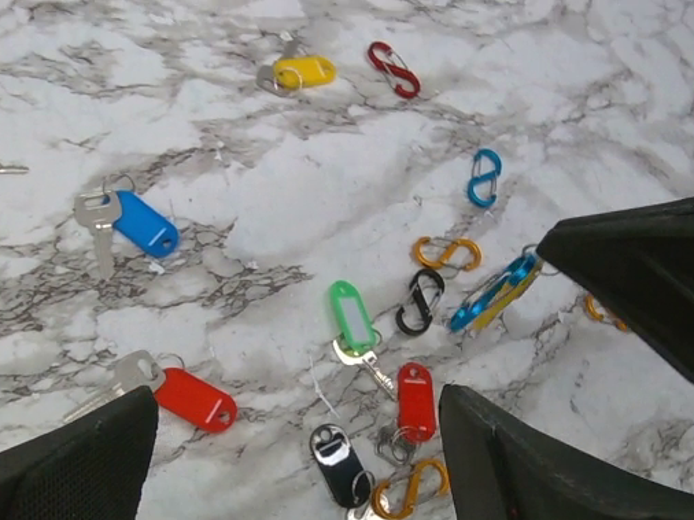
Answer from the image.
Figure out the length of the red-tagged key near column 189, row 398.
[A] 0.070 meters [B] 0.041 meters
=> [B]
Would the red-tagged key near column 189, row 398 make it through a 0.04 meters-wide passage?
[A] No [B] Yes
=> [B]
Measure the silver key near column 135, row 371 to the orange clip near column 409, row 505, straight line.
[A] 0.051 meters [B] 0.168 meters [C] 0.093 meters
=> [B]
